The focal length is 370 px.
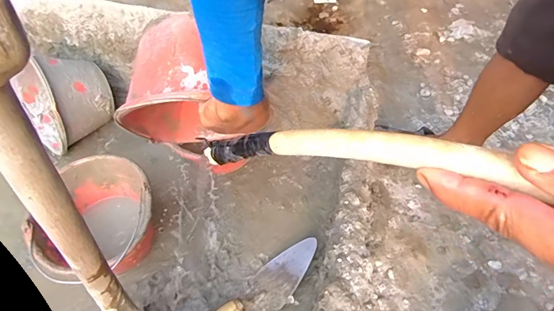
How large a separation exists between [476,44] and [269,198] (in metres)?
1.081

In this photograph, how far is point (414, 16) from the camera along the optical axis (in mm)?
1528

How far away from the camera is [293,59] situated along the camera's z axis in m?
0.845

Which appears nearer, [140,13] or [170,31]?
[170,31]

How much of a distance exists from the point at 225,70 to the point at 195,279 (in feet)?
1.712

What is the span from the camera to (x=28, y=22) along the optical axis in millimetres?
1001

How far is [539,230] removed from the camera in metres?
0.163

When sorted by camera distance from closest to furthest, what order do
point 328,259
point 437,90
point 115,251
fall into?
point 328,259 → point 115,251 → point 437,90

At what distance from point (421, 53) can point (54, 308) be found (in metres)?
1.333

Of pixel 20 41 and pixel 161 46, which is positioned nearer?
pixel 20 41

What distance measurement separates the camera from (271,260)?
2.517ft

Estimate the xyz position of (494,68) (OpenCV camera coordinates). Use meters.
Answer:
(0.387, -0.155, 0.658)

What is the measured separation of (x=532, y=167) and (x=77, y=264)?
0.409 m

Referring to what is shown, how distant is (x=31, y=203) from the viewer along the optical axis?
0.292 m

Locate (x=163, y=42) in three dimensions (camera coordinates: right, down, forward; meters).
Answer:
(-0.167, -0.167, 0.544)

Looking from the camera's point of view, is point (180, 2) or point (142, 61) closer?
point (142, 61)

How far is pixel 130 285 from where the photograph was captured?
2.516 ft

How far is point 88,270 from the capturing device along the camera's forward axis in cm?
41.3

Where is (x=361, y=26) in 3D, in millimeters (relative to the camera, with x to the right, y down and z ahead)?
(328, -504, 1443)

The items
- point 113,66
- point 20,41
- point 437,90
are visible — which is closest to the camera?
point 20,41

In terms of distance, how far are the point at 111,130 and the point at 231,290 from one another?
56.9 cm

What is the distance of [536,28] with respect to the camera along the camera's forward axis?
51.7 cm

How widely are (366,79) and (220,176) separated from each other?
0.409m
